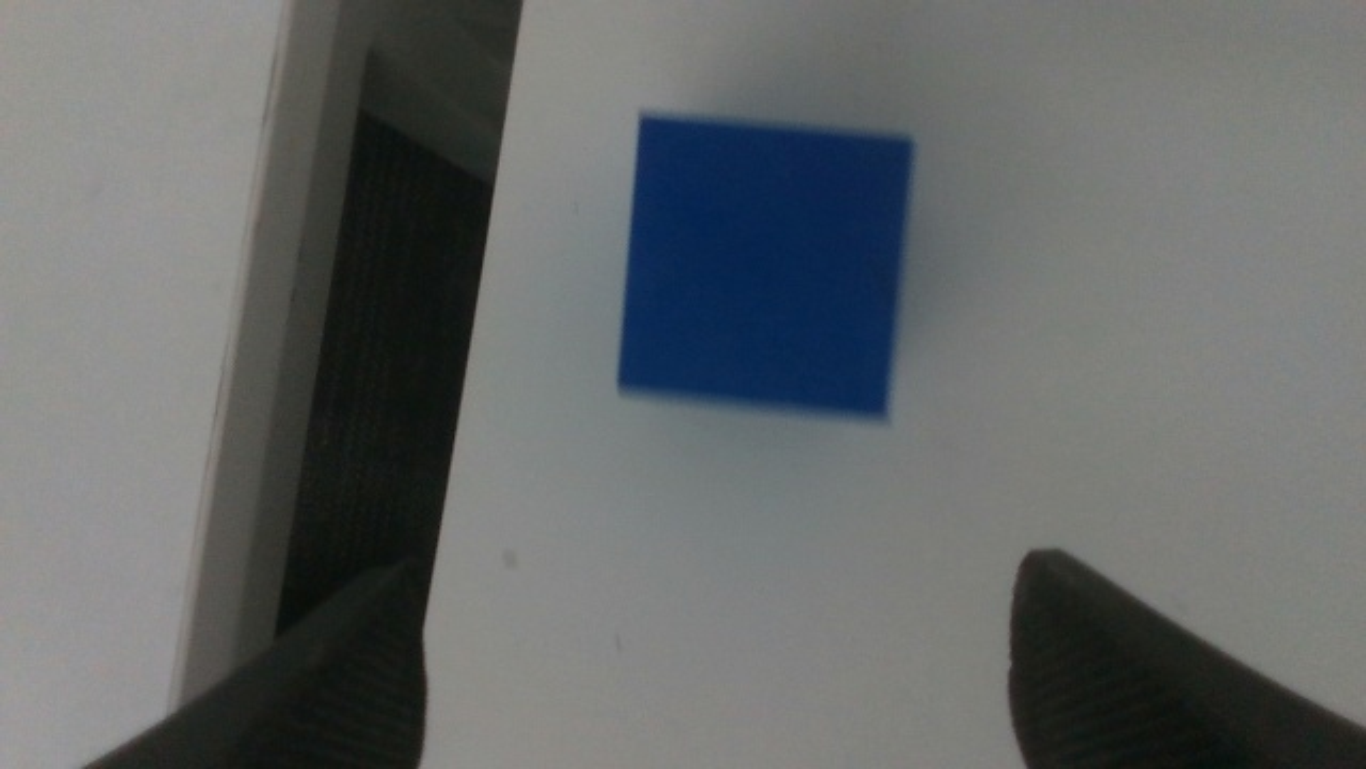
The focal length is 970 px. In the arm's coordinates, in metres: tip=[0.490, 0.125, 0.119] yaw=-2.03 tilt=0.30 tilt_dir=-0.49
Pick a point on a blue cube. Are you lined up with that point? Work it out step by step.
Blue cube: pixel (765, 261)
Going straight down, the gripper lands at: (698, 485)
Gap right in the picture ≈ 0.013 m
Gap up in the picture ≈ 0.050 m
Picture right, in the arm's axes = (cos(yaw), sin(yaw)) = (cos(-2.03), sin(-2.03)) = (-0.443, -0.896)
Picture up, in the arm's axes = (-sin(yaw), cos(yaw)) = (0.896, -0.443)
Move = gap right × picture right + gap up × picture up = 0.013 × (-0.443, -0.896) + 0.050 × (0.896, -0.443) = (0.039, -0.034) m
New position = tip + move = (0.490, 0.125) + (0.039, -0.034) = (0.529, 0.091) m
Distance to move = √(0.039² + (-0.034)²) = 0.052 m
Lined up (within 0.02 m)? 0.052 ≥ 0.02, so no
